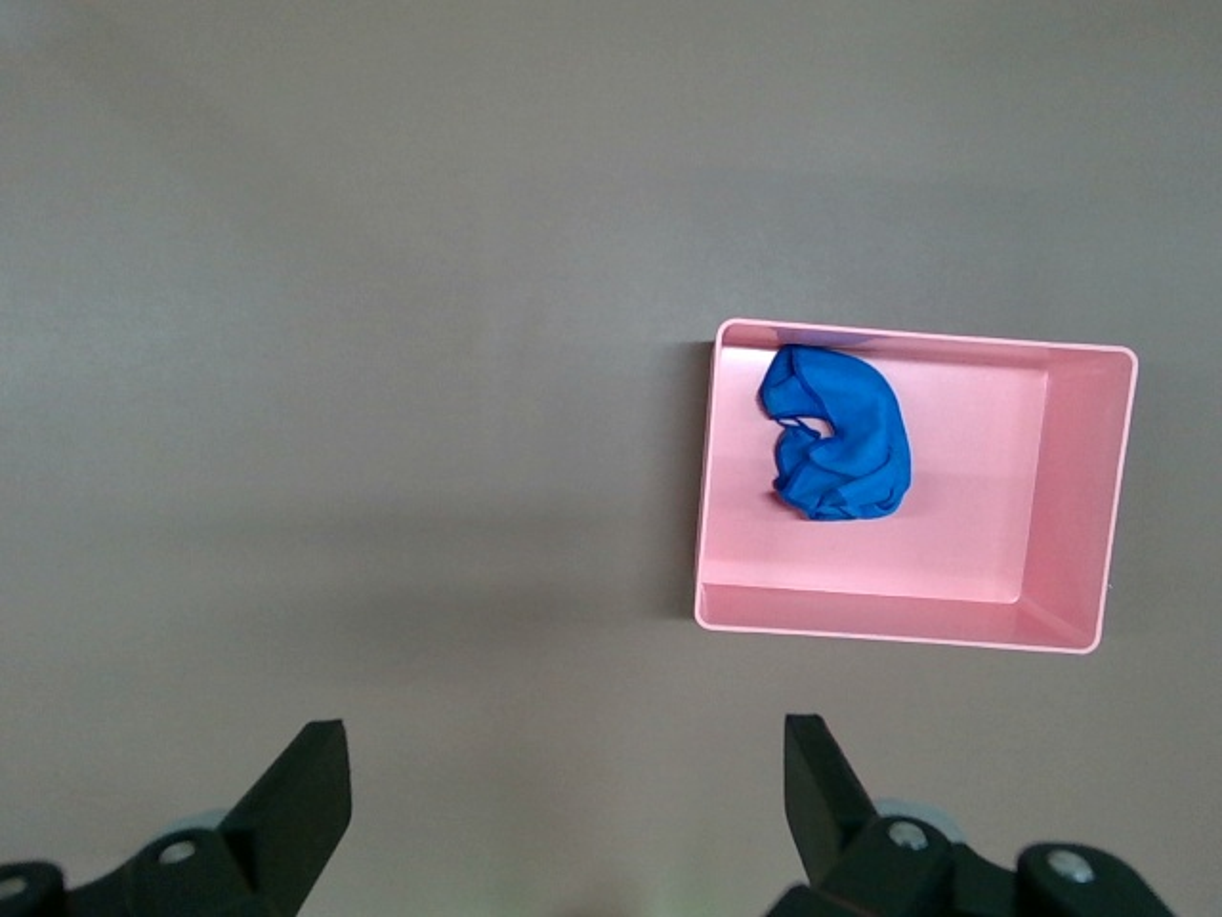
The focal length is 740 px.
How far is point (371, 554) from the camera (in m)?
0.690
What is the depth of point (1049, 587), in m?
0.641
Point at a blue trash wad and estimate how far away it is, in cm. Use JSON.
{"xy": [837, 442], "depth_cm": 64.4}
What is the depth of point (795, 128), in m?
0.645
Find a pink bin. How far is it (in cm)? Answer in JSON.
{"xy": [1070, 499], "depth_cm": 62.3}
